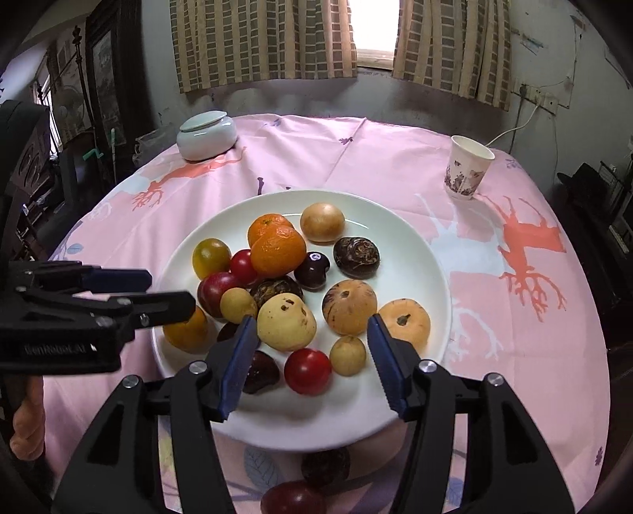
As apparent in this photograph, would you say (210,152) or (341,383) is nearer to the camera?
(341,383)

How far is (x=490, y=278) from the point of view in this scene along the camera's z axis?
0.690ft

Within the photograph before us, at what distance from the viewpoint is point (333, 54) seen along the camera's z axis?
2.249ft

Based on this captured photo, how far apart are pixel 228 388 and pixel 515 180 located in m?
0.55

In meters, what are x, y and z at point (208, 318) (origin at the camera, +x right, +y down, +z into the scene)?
(-0.091, 0.052, 0.193)

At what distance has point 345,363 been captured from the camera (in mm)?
152

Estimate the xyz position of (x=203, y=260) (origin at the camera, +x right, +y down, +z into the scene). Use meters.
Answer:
(-0.099, 0.002, 0.205)

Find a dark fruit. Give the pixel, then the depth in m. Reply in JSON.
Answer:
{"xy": [325, 467], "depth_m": 0.108}

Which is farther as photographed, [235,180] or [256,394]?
[235,180]

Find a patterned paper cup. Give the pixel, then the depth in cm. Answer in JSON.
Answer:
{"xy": [469, 168], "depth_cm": 27.2}

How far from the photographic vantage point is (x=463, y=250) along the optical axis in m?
0.24

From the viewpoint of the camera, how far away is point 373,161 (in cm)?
39.0

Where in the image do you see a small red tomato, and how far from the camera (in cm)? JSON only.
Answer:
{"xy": [307, 372], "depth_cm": 14.4}

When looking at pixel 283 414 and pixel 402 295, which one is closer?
pixel 283 414

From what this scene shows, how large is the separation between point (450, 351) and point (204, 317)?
203mm

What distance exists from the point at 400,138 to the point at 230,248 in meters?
0.43

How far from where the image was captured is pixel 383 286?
0.704 ft

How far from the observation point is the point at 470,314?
0.19 m

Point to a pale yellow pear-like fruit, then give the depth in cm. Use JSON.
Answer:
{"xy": [286, 322], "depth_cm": 14.6}

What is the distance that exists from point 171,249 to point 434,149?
50.5cm

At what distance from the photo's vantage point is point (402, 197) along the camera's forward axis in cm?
31.8
